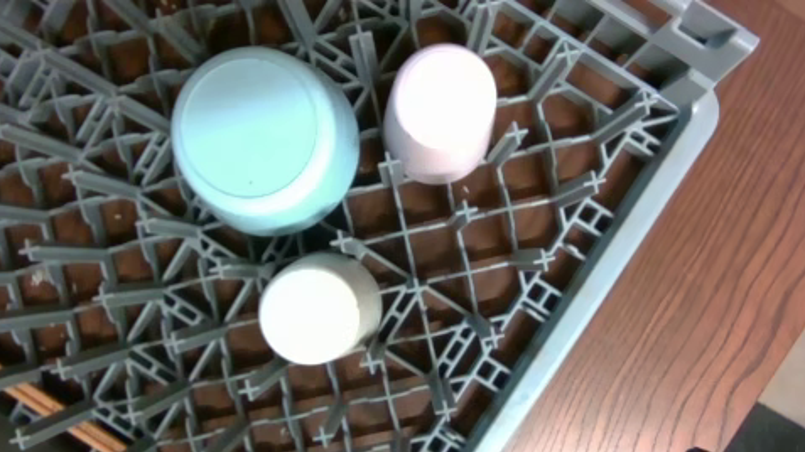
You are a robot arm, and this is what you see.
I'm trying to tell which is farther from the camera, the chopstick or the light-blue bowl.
The chopstick
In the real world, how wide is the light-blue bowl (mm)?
~112 mm
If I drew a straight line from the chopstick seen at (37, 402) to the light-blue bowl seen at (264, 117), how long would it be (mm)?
~284 mm
